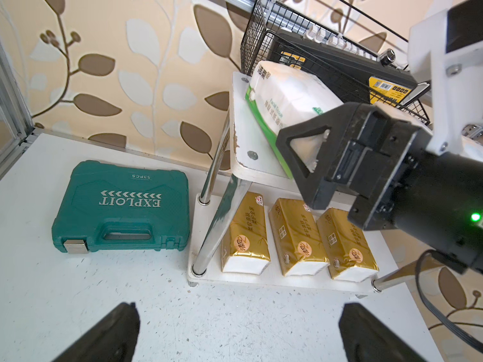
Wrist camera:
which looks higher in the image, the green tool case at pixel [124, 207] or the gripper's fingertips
The green tool case at pixel [124, 207]
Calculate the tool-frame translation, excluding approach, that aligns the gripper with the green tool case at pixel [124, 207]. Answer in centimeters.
24.1 to the left, then 14.2 down
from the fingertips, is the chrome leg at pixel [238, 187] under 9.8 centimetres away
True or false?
False
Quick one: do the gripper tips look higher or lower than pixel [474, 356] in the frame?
Higher
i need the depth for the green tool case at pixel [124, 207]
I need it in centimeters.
44.8
